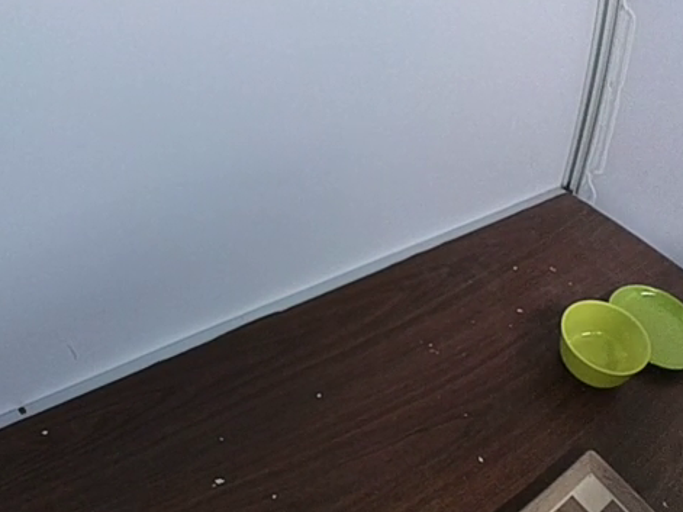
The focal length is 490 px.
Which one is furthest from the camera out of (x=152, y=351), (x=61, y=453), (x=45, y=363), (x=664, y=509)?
(x=152, y=351)

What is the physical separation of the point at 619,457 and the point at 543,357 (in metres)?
0.152

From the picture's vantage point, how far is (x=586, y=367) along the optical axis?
465mm

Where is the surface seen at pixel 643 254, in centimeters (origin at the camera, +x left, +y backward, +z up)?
(-49.2, -69.6, 1.2)

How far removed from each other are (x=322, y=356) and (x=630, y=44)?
715 millimetres

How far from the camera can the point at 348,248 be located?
2.139 ft

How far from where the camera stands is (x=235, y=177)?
50.8 cm

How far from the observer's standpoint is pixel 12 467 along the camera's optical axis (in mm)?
407

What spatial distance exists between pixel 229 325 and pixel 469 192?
41.0 centimetres

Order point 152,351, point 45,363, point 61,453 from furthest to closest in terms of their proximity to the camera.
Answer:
1. point 152,351
2. point 45,363
3. point 61,453

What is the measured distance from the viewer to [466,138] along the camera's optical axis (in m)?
0.670

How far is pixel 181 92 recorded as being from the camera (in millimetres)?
427

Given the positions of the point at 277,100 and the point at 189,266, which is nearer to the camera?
the point at 277,100

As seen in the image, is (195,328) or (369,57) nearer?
(369,57)

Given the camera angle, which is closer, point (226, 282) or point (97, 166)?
point (97, 166)

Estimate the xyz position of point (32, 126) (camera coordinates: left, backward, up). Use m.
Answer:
(0.268, -0.361, 0.119)

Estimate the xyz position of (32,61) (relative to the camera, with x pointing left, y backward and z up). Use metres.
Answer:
(0.255, -0.334, 0.170)

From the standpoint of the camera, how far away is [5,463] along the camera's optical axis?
0.410m

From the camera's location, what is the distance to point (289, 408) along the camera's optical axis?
485mm

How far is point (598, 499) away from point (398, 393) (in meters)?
0.234

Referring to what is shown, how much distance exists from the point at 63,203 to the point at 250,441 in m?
0.296

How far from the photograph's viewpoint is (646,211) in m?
0.767

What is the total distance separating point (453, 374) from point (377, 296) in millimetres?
150
